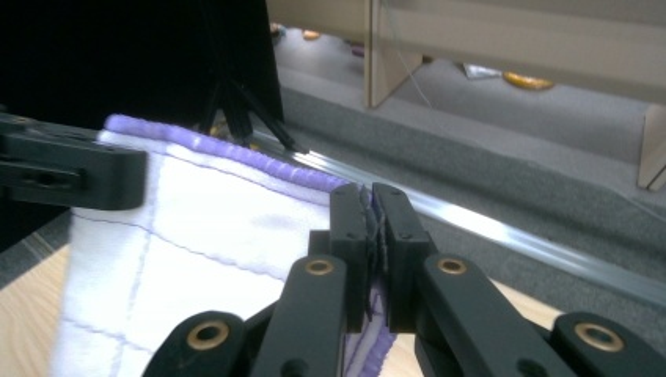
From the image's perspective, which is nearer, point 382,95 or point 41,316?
point 41,316

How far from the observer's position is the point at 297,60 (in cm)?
214.7

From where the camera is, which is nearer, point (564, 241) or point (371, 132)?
point (564, 241)

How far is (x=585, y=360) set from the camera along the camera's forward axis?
0.160 ft

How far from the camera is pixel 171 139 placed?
12.9 centimetres

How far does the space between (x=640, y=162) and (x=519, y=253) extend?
734mm

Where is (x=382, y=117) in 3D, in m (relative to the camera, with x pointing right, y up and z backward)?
(0.243, 0.346, -1.658)

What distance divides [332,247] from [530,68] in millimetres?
1427

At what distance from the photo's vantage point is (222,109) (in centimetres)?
151.6

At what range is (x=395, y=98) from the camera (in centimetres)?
176.5

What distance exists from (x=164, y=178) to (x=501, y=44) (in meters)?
1.402

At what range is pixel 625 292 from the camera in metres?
0.967

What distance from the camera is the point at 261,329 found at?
0.062m

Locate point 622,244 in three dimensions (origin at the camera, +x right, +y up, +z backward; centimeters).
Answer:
(93.5, -18.0, -109.0)

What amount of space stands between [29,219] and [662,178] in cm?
225.8

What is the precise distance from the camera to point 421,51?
142.5 cm

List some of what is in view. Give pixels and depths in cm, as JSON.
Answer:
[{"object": "cloth", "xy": [195, 236], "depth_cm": 12.3}]

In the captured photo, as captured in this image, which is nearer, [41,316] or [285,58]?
[41,316]
